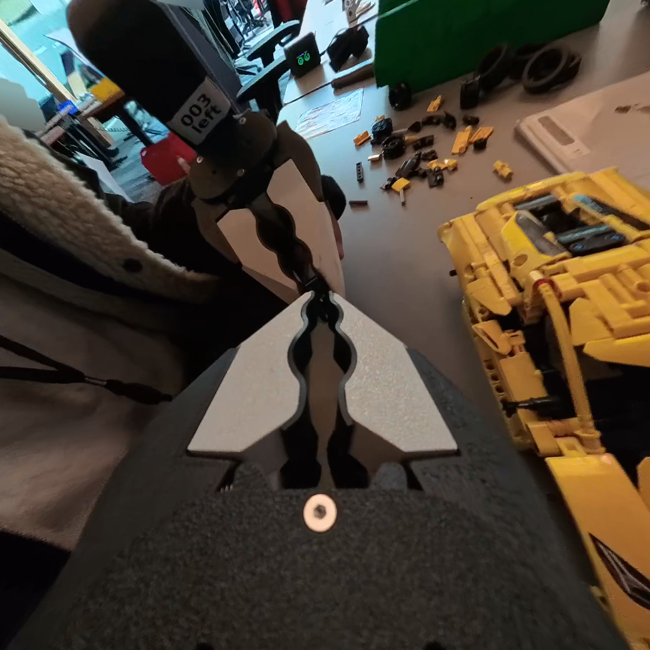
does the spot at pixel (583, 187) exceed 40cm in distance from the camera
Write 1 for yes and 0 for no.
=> 0
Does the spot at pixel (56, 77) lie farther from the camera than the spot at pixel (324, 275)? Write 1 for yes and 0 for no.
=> 1
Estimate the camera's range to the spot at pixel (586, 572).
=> Close to 12.9cm.
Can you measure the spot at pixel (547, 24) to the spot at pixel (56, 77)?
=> About 611.0cm, straight-line.
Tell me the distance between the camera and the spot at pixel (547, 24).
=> I'd estimate 35.3cm.
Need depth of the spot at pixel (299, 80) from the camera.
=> The depth is 68.7cm.
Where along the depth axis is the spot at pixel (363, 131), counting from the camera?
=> Maybe 42.8cm.
